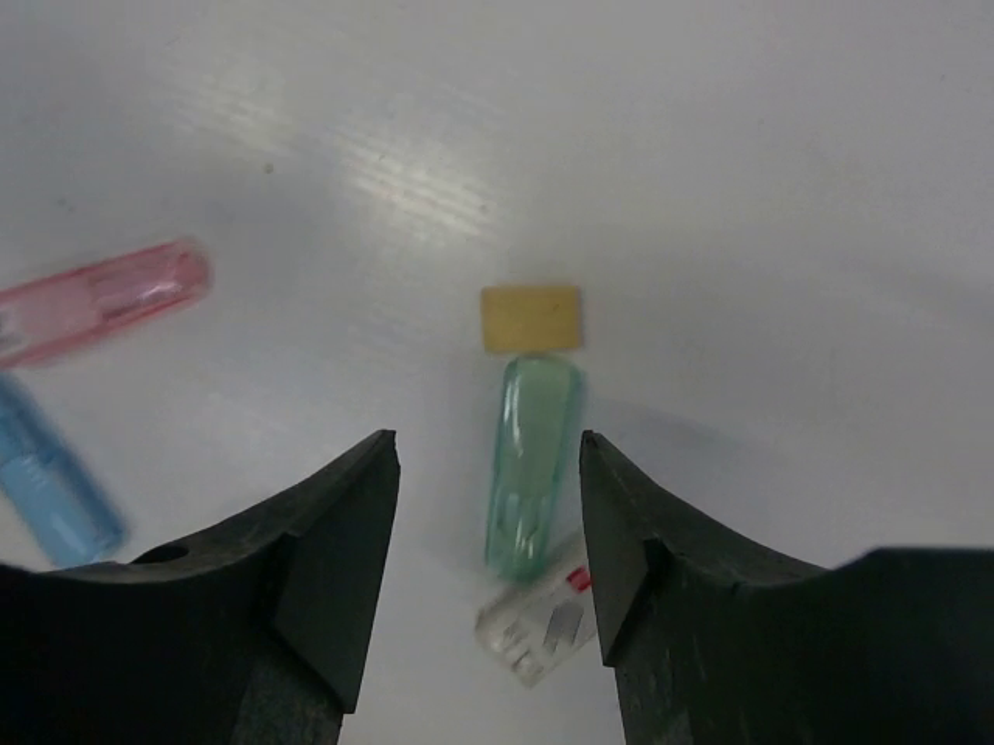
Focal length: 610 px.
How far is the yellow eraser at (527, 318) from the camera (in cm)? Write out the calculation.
Physical size: about 3.3 cm
Edge pixels: (482, 318), (580, 318)
Size in pixels = 580 - 482 = 98 px
Depth = focal length * physical size / size in pixels = 610 * 3.3 / 98 = 20.5 cm
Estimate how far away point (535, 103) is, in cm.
20.4
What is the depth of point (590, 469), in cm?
12.8
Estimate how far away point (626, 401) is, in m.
0.22
